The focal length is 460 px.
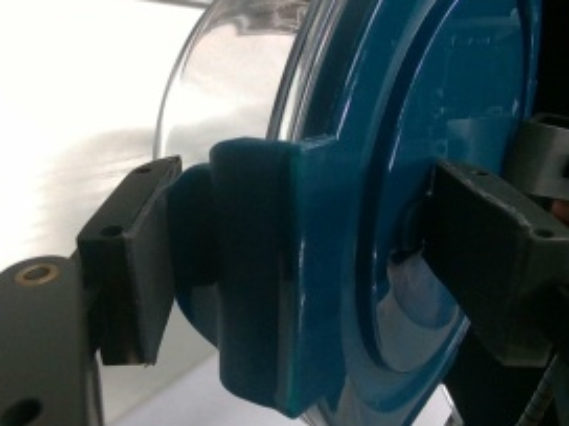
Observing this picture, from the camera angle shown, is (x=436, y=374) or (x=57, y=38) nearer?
(x=436, y=374)

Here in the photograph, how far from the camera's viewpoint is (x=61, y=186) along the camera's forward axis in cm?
33.4

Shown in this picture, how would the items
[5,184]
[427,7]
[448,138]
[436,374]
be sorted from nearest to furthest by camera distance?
1. [427,7]
2. [448,138]
3. [436,374]
4. [5,184]

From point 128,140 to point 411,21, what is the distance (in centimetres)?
33.5

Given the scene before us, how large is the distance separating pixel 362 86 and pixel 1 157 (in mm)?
307

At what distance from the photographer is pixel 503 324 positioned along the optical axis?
0.086 m

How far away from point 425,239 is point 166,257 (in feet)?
0.227

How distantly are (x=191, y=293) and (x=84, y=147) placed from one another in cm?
29.1

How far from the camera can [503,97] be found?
16.6cm

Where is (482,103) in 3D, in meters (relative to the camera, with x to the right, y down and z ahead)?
(0.065, -0.036, 0.149)

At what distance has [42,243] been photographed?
0.312m

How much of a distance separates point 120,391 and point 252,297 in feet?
0.952

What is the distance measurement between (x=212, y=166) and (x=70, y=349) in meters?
0.042

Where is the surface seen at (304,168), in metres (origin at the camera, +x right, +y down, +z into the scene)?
(0.003, -0.008, 0.080)

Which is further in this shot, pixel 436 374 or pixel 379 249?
pixel 436 374

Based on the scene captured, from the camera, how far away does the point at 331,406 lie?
10.6 centimetres

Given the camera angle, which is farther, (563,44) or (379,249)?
(563,44)

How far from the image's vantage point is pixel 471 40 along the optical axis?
4.98 inches

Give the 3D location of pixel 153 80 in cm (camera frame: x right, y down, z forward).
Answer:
(-12.4, -12.6, 42.5)

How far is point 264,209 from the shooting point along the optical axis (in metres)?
0.084

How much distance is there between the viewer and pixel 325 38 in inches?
3.49

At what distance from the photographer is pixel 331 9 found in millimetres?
89

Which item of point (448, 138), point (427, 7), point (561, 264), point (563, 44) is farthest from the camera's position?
point (563, 44)
